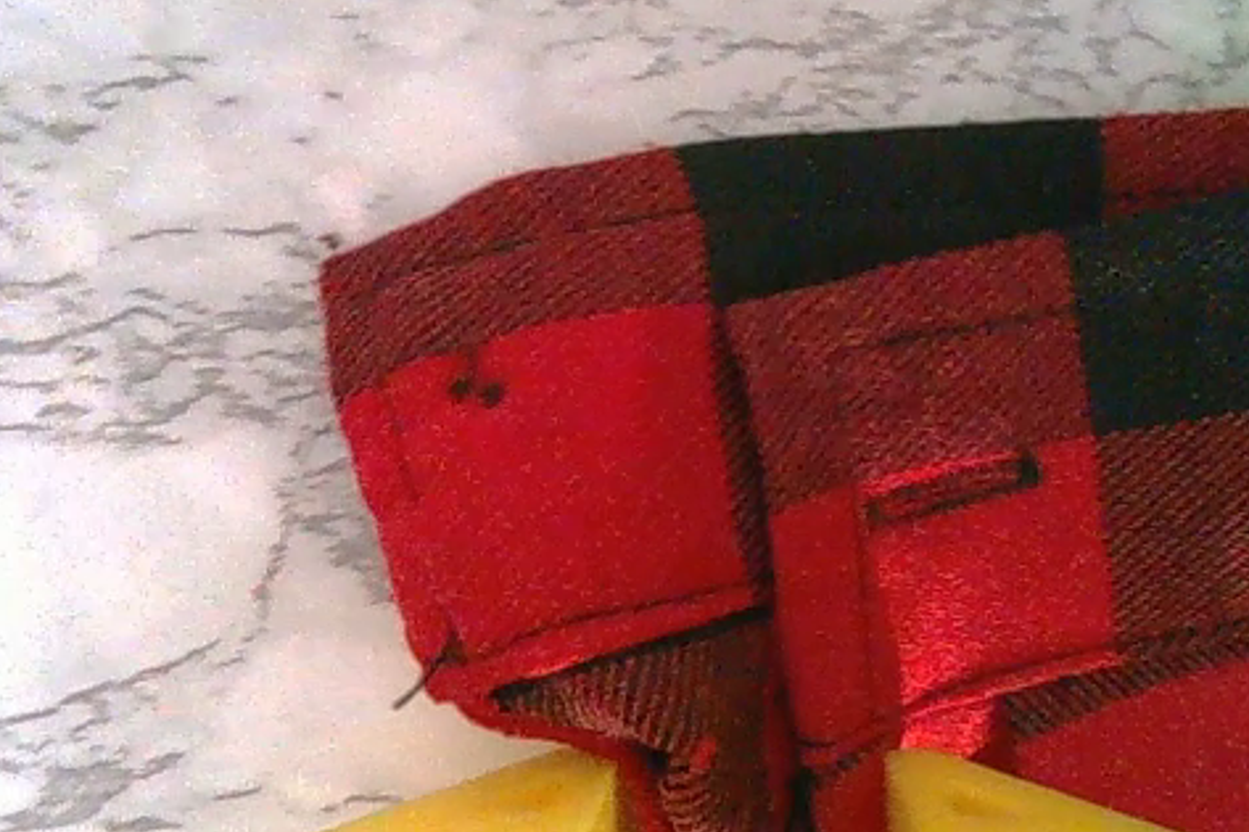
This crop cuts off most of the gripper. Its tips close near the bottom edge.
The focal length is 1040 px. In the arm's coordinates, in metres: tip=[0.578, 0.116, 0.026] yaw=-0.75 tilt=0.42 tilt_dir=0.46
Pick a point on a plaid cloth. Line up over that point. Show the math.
Plaid cloth: at (1083, 455)
Where the gripper would land: (758, 798)
Offset right in the image ≈ 0.027 m
Offset up in the image ≈ 0.032 m
Image right, in the arm's axes = (cos(yaw), sin(yaw)) = (cos(-0.75), sin(-0.75)) = (0.732, -0.682)
Image up, in the arm's axes = (-sin(yaw), cos(yaw)) = (0.682, 0.732)
Move = offset right × image right + offset up × image up = 0.027 × (0.732, -0.682) + 0.032 × (0.682, 0.732) = (0.042, 0.005) m
New position = tip + move = (0.578, 0.116) + (0.042, 0.005) = (0.620, 0.121) m
Distance to move = √(0.042² + 0.005²) = 0.042 m
Lined up before the move (within 0.02 m)? 0.042 ≥ 0.02, so no
